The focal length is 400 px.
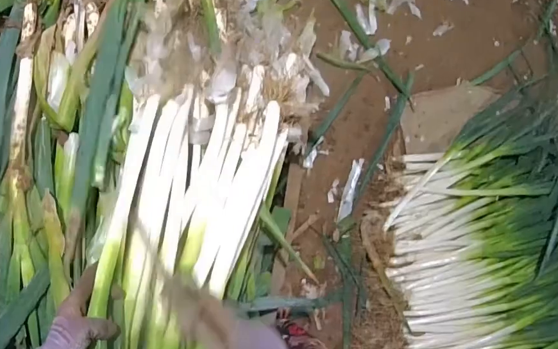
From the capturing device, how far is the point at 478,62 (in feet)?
4.359

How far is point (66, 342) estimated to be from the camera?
35.4cm

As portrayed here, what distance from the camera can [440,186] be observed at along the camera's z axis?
1202mm

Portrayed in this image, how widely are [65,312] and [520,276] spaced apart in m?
1.224

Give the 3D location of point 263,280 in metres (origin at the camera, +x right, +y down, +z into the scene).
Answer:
(-0.028, 0.213, 0.785)

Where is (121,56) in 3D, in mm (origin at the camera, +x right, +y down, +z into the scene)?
(-235, -188, 557)

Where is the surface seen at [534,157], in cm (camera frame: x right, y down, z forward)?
(96.9, -7.6, 124.1)

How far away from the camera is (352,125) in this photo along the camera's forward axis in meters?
1.196

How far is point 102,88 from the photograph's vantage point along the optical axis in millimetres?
531

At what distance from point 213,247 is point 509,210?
1.068 metres

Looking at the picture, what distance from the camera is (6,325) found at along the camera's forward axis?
39.9 cm

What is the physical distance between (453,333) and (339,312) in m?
0.374

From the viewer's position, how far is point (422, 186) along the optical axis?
1.195 meters

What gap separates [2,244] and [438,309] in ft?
3.650

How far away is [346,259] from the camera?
117.9 centimetres

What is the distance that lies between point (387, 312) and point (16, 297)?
0.984 meters

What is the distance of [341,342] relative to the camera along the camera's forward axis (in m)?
1.188
